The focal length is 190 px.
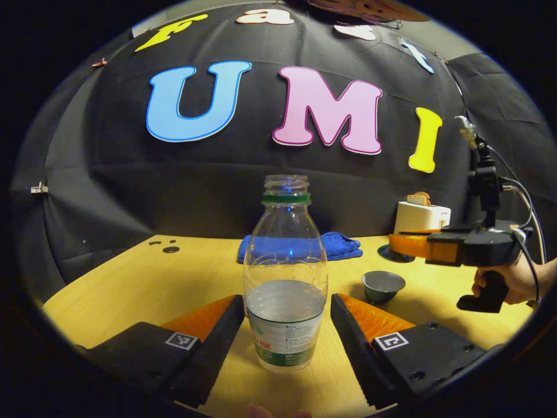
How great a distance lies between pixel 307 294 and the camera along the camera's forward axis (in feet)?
0.36

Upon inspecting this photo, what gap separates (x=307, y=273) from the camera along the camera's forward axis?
0.361ft

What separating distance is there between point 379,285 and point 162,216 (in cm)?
63.6

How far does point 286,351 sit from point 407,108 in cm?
83.5

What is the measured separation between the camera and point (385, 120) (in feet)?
1.67

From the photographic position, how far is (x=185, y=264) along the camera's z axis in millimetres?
408

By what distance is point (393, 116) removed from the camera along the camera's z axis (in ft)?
1.65

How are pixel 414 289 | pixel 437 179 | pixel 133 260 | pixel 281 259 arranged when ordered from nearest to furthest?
pixel 281 259, pixel 414 289, pixel 133 260, pixel 437 179

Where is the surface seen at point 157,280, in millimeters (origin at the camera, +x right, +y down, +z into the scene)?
(-262, 169, 315)

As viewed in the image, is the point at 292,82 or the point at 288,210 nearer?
the point at 288,210

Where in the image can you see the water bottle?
(286,278)

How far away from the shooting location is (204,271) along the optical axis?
15.05 inches

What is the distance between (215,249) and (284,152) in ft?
1.20

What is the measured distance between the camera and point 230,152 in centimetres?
48.8

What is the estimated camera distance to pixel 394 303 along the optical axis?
9.84 inches

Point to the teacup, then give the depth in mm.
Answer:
(383, 285), 265 mm

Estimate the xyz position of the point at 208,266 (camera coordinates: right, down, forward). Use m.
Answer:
(-0.168, 0.154, 0.413)

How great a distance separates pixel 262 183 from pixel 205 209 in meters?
0.19
